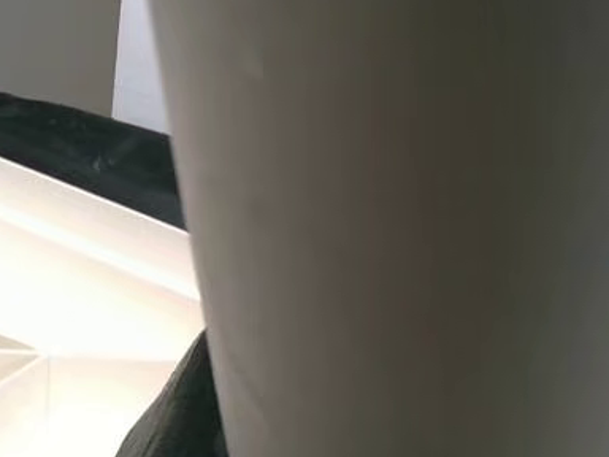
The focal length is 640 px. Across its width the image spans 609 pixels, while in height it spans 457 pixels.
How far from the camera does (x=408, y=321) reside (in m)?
0.049

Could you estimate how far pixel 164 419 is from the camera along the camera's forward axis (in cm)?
6.6

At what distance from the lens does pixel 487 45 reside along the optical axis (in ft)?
0.133

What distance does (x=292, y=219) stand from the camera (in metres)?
0.050

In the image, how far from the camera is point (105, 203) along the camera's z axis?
0.390m

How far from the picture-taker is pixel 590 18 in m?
0.039

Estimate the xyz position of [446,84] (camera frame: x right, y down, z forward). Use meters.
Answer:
(0.009, -0.009, 0.042)

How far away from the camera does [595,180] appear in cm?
4.3

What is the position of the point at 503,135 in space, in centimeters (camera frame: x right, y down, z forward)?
(1.3, -0.6, 4.2)

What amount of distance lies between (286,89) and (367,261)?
14mm

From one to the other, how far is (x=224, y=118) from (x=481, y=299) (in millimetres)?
24

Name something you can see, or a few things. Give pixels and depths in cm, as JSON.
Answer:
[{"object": "white table leg", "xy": [492, 246], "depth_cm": 4.5}]

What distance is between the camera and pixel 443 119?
0.140 ft

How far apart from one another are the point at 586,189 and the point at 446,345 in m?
0.016
